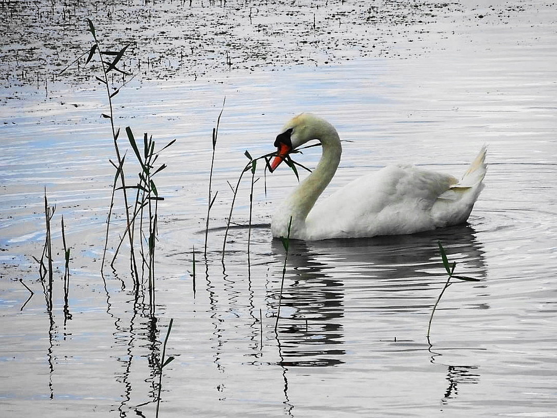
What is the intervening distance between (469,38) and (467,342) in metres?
29.1

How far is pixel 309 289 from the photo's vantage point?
1408 centimetres

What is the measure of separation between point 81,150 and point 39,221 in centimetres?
653

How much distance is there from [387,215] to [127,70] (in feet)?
59.1

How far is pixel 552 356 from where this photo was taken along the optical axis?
10633 millimetres

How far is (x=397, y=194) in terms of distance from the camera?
17312mm

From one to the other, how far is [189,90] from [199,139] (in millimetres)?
6588

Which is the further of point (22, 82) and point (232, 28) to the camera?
point (232, 28)

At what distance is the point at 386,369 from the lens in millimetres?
10367

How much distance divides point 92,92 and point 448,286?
19.8 metres

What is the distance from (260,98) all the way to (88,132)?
424 centimetres

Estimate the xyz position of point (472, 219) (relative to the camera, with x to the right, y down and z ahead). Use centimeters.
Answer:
(176, 9, 1848)

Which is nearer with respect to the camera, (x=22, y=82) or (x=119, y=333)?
(x=119, y=333)

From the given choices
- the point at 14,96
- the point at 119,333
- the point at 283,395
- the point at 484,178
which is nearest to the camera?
the point at 283,395

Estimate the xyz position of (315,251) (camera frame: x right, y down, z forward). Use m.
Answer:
(0.30, 0.34, 16.44)

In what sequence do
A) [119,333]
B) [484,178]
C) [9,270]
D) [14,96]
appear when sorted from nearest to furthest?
[119,333] → [9,270] → [484,178] → [14,96]

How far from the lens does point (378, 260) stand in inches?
614

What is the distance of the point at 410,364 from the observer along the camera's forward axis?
10.5 metres

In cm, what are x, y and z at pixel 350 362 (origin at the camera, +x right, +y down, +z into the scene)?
(38, 80, 1064)

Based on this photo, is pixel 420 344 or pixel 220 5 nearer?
pixel 420 344

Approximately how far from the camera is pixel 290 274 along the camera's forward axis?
49.2 feet

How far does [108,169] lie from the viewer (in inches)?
903

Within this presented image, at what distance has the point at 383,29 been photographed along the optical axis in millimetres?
43625
